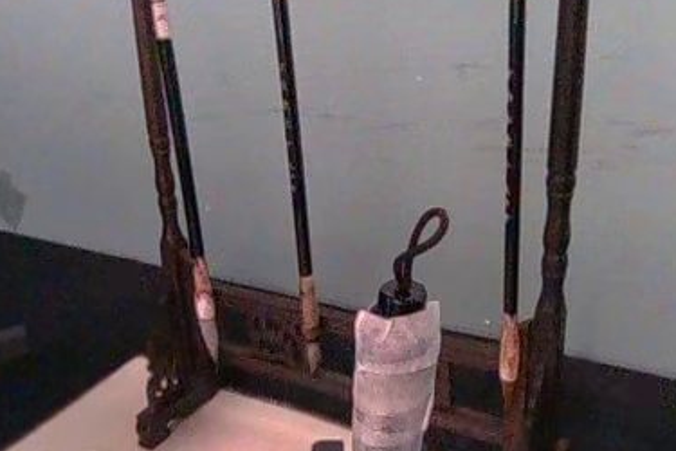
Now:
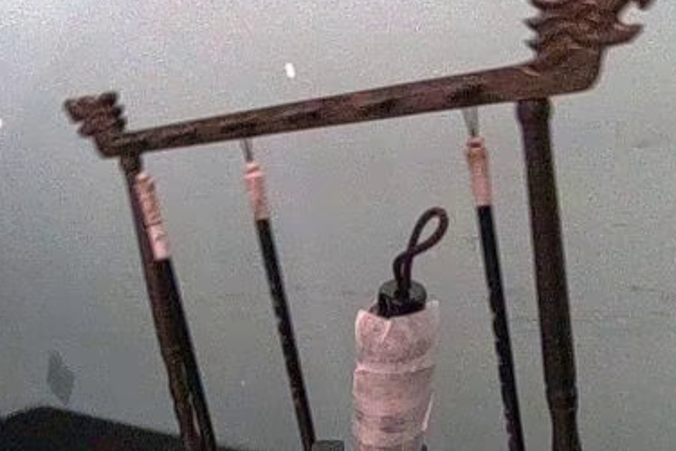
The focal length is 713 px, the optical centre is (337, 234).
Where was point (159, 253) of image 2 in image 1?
[160, 32]
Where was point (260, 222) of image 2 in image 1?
out of view
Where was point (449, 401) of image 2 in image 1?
hidden
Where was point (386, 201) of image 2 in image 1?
[377, 22]
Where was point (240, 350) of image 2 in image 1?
[207, 174]
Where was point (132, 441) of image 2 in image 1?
[87, 263]
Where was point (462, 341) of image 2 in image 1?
[436, 170]
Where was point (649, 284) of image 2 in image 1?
[627, 118]
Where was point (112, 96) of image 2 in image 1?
out of view
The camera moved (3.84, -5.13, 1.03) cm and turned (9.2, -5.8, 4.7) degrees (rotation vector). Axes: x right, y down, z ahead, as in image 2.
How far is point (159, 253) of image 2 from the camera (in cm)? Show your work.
Match in image 1: (160, 32)
Lens distortion: small
Without the rotation = (160, 32) rotated by (-9.2, 5.8, -4.7) degrees = (229, 165)
Parallax in y = 165 − 253 = -88 px
Pixels from centre = 165 − 234 = -69 px
Depth = (focal length × move down − pixels from centre × move ahead) / parallax = (713 × (-5.13) − (-69) × 1.03) / (-88) = (-3657.69 − (-71.07)) / (-88) = -3586.62 / (-88) = 40.8 cm
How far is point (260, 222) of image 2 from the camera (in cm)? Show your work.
Match in image 1: out of view, so can't triangulate
Depth ≈ 36.0 cm
